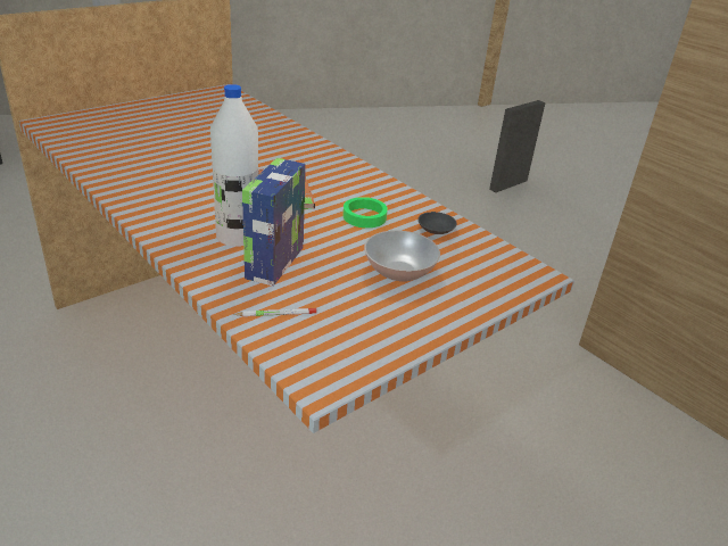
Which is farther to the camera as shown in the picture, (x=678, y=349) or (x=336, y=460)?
(x=678, y=349)

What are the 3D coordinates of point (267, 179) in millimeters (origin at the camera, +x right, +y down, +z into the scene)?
(-171, -167, 1190)

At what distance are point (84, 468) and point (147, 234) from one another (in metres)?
0.66

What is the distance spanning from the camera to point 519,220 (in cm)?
285.3

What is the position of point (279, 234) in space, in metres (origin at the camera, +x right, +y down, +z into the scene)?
(-0.153, -0.069, 1.207)

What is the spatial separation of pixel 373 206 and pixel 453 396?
2.308 feet

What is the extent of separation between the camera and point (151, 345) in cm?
202.0

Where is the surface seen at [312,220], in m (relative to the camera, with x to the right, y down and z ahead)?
(-0.113, -0.115, 1.457)

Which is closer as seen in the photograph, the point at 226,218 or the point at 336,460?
the point at 226,218

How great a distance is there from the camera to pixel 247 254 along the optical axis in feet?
4.00

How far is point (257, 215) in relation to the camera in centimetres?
116.8

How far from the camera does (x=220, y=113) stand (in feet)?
4.01

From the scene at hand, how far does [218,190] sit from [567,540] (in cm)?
112.1

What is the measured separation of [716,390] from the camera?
1850 millimetres

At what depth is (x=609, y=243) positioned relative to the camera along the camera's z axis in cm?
274.0

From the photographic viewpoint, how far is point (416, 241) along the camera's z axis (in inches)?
52.86

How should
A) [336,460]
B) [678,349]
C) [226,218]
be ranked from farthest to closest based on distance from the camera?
[678,349] > [336,460] > [226,218]

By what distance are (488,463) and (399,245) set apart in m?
0.72

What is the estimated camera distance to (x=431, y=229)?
1.46 meters

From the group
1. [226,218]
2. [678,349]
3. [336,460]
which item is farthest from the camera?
[678,349]

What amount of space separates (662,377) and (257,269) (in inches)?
52.57

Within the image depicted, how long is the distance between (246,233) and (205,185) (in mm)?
410
